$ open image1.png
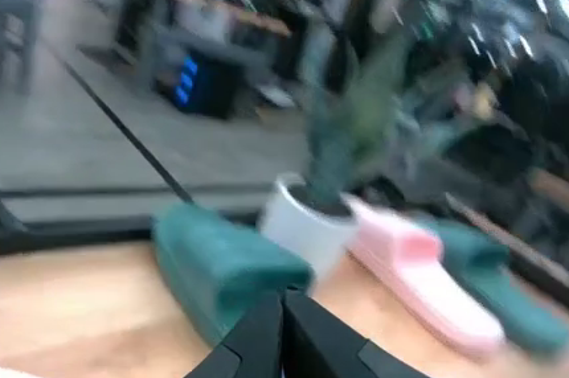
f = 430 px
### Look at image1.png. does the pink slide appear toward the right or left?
Right.

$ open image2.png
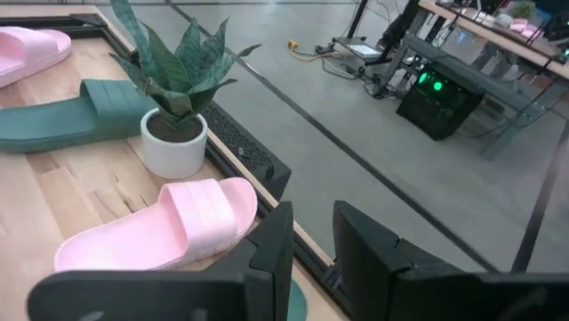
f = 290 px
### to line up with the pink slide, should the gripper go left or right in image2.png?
Left.

